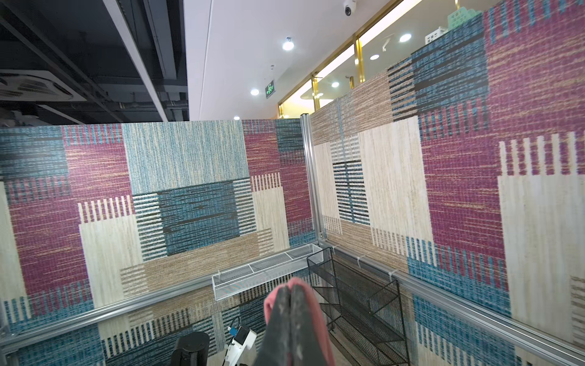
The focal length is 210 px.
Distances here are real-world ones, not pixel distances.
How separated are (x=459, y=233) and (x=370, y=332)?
0.516 m

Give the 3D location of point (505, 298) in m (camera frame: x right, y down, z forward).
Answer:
(0.433, 0.221, 0.412)

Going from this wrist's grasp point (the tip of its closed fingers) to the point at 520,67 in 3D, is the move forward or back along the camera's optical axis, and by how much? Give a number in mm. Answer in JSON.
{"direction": "forward", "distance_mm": 239}

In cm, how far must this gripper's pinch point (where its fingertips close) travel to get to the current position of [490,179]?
49.4

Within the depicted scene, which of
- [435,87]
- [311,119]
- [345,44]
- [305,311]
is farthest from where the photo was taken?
[345,44]

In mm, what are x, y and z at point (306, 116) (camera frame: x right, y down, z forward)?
(77, -266, 910)

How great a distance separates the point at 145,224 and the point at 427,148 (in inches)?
33.81

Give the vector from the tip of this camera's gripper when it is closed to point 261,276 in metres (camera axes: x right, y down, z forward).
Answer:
(-0.104, 0.285, 0.676)

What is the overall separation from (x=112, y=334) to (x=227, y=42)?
2.447m

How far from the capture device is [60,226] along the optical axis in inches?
23.53

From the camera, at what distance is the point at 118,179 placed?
65.5 cm

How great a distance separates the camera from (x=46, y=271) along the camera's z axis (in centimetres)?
58.5

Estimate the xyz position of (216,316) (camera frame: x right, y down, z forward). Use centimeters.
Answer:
(-28.0, 48.5, 78.8)

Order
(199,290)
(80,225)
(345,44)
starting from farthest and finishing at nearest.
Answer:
(345,44), (199,290), (80,225)

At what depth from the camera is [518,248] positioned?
0.379 metres

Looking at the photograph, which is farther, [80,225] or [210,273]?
[210,273]

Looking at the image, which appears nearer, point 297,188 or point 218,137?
point 218,137

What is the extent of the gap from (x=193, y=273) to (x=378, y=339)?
0.697m

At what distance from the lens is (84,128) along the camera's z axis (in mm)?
618

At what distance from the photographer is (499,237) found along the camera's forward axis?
0.401 meters

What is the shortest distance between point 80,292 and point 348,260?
86.9 centimetres

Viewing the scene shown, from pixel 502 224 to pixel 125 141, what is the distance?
0.992 m

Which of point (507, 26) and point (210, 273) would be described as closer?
point (507, 26)

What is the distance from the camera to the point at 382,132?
586 millimetres

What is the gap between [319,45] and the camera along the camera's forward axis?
8.163 feet

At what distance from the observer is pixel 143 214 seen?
68.5 centimetres

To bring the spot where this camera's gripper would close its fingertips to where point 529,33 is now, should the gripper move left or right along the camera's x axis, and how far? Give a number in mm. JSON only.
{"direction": "right", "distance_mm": 373}
